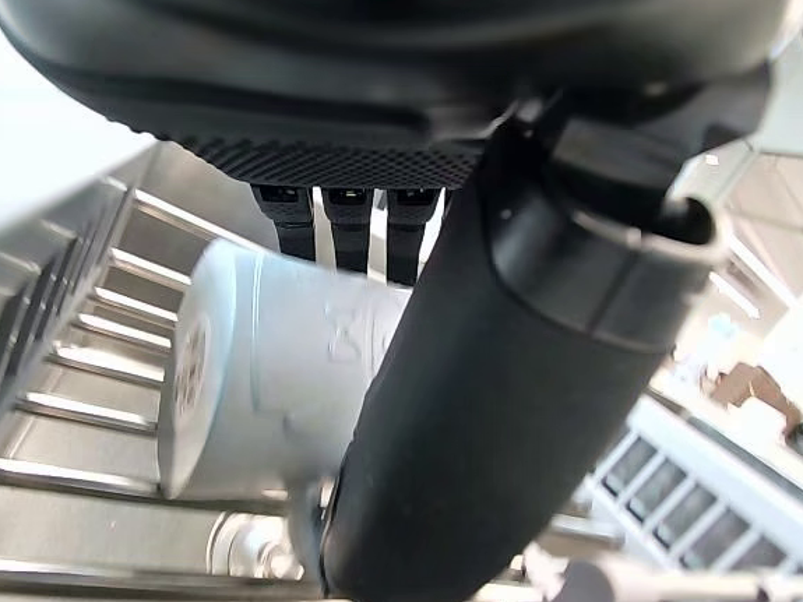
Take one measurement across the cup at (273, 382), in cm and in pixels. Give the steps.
Real size ≈ 5.5 cm
Edge pixels: (244, 496), (304, 263)
Size in pixels = sqrt((304 - 244)^2 + (496 - 263)^2) = 241 px
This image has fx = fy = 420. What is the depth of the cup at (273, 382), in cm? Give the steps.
Distance from the camera = focal length * real size / size in pixels = 420 * 5.5 / 241 = 9.6 cm
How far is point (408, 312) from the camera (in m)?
0.060
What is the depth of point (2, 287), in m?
0.130
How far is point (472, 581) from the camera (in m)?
0.068
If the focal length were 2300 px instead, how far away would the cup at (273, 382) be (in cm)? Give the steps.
Distance from the camera = focal length * real size / size in pixels = 2300 * 5.5 / 241 = 52.5 cm
